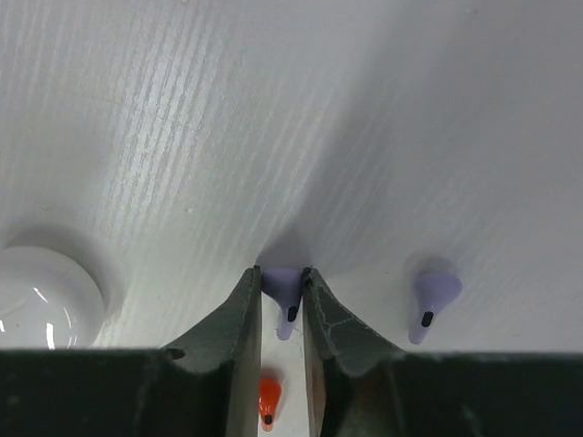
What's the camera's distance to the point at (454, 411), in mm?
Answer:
32 mm.
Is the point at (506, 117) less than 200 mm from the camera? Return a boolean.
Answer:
True
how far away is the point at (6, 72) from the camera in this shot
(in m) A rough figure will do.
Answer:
About 0.13 m from the camera.
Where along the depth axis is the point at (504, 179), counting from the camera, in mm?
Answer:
132 mm or so.
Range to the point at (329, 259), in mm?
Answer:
I'd say 148 mm.
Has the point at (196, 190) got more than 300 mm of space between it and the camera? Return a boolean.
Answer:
False
